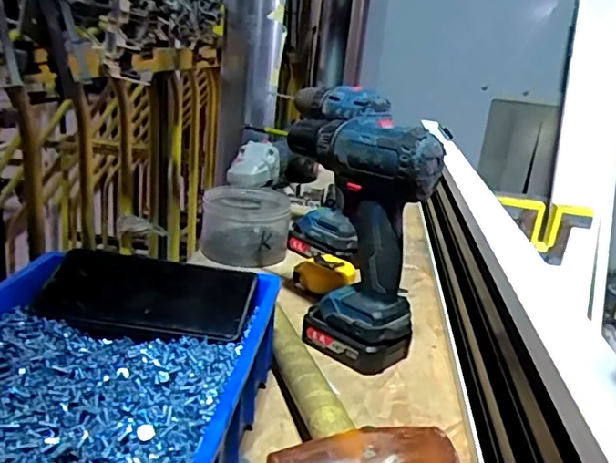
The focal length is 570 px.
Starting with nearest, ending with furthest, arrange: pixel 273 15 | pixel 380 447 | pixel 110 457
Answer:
pixel 110 457, pixel 380 447, pixel 273 15

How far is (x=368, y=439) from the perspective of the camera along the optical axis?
1.075 ft

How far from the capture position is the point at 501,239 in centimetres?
205.5

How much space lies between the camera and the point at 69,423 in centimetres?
31.1

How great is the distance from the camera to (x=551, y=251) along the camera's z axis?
50.43 inches

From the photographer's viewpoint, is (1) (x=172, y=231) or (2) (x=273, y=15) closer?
(2) (x=273, y=15)

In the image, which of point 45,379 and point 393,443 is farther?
point 45,379

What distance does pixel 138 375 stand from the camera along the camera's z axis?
0.370m

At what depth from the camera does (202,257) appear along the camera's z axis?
738mm

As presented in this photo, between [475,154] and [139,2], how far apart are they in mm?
1437

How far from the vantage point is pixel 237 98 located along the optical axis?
1.121m

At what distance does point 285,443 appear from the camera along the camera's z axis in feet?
1.364

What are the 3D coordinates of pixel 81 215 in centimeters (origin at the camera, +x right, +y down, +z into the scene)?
(-110.5, -7.8, 278.3)

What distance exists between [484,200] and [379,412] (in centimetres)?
174.4

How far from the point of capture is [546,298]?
1959 mm

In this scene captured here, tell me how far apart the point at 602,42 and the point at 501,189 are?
0.574m

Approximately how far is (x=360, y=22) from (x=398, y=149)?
2.360 metres

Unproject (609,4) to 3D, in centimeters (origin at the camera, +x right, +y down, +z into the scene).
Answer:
(95.2, -71.9, 180.2)

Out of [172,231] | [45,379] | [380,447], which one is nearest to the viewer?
[380,447]

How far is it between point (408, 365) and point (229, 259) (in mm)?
283

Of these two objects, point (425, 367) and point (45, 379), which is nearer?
point (45, 379)

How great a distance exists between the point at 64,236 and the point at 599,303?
2.177 metres

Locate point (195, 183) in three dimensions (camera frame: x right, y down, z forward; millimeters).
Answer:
(-298, -127, 1508)
